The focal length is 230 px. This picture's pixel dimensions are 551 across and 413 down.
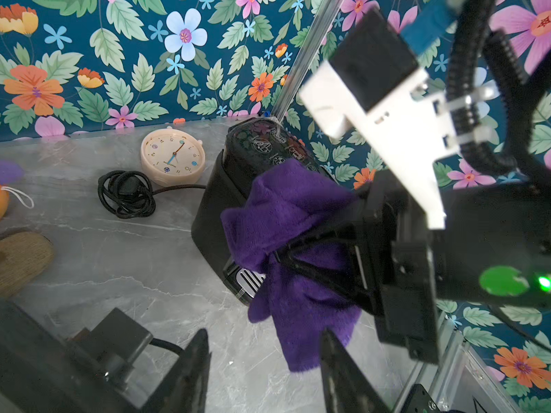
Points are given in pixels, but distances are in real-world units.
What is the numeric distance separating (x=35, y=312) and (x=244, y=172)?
0.323m

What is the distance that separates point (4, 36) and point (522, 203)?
22.34 inches

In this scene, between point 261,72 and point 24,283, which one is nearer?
point 24,283

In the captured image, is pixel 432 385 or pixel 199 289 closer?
pixel 199 289

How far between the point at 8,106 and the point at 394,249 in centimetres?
58.1

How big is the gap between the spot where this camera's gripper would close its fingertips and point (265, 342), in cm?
34.2

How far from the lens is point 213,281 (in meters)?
0.407

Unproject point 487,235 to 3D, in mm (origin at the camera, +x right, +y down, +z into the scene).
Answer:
(92, 12, 103)

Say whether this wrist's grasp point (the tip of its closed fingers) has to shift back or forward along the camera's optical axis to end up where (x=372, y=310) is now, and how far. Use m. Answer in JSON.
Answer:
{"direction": "forward", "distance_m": 0.036}

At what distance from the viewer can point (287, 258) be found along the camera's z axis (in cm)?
16.3

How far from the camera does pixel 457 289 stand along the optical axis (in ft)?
0.365

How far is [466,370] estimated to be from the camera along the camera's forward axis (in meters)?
0.553

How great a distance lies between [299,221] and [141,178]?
401mm

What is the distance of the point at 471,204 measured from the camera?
0.111m

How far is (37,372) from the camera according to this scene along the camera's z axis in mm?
92

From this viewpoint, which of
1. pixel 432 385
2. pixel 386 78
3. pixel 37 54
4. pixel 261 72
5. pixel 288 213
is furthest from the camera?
pixel 261 72

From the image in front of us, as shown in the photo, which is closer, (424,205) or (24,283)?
(424,205)

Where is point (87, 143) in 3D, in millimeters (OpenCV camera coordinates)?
(-368, -116, 442)

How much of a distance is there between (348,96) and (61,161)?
0.514 meters

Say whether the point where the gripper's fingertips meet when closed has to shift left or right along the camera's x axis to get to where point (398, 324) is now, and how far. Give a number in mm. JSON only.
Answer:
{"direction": "right", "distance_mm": 61}

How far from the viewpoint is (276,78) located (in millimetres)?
688

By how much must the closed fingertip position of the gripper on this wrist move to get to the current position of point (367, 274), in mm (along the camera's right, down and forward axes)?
(53, -16, 32)

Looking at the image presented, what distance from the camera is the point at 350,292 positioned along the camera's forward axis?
143 mm

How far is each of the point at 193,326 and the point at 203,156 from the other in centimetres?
31.5

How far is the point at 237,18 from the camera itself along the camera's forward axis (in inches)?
19.05

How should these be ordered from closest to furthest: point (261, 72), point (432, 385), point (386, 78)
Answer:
1. point (386, 78)
2. point (432, 385)
3. point (261, 72)

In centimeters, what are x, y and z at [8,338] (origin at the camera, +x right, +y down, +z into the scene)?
(-11.4, 5.3, 9.4)
